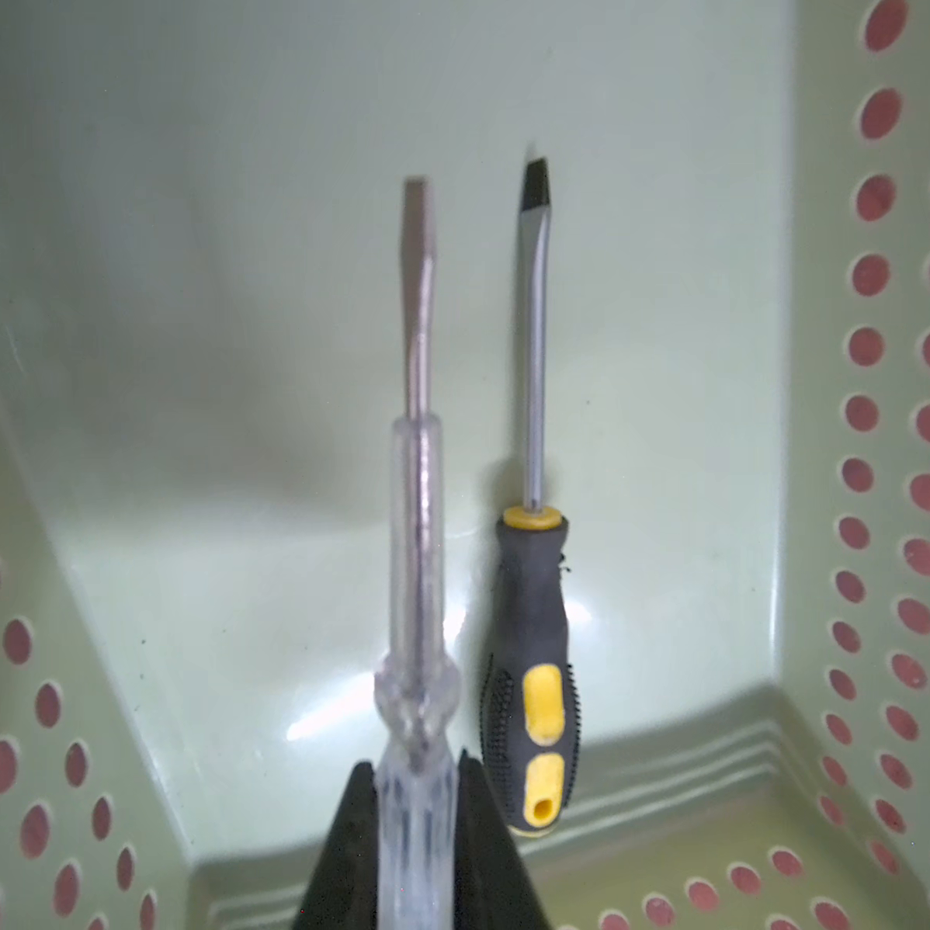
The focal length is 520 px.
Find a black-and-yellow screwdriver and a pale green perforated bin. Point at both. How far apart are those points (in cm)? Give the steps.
Black-and-yellow screwdriver: at (527, 709), depth ≈ 13.6 cm
Pale green perforated bin: at (46, 321), depth ≈ 11.3 cm
Gap across the image ≈ 14.0 cm
Depth gap = 13.6 − 11.3 = 2.3 cm
Total distance = √(gap across the image² + depth gap²) = √(14.0² + 2.3²) = 14.2 cm
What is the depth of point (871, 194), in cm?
11.8
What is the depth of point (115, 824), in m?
0.13
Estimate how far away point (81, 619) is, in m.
0.13
